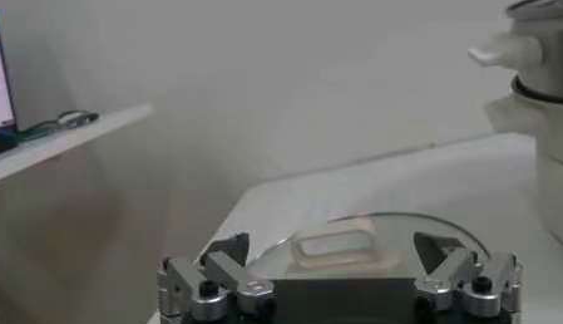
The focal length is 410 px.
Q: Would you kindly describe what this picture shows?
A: A gripper with metal-linked fingers faces a clear round lid with a cream handle on a white surface, with a shelf on the left and a white object on the right.
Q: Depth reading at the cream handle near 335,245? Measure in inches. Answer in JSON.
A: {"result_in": 17.5}
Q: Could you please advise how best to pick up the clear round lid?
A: Grip it gently by its handle.
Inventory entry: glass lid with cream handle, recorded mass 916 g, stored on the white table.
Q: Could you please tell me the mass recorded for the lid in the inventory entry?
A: The recorded mass of the lid is 916 g.
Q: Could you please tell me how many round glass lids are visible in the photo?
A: There is one round glass lid.
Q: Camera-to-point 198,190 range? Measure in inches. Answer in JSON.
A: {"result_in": 33.6}
